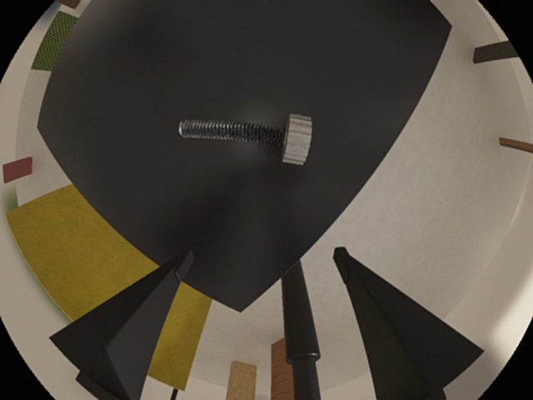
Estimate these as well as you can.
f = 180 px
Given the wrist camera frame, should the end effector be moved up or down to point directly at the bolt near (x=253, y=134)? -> The gripper, to aim squarely at the bolt near (x=253, y=134), must move in the image up.
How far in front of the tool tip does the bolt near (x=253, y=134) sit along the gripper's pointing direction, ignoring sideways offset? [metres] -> Only counting the approach direction, the bolt near (x=253, y=134) is forward of the fingertip plane by 0.076 m.
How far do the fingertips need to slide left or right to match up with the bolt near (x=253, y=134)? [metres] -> The horizontal offset in the image from the tool tip to the bolt near (x=253, y=134) is 0.011 m to the left.
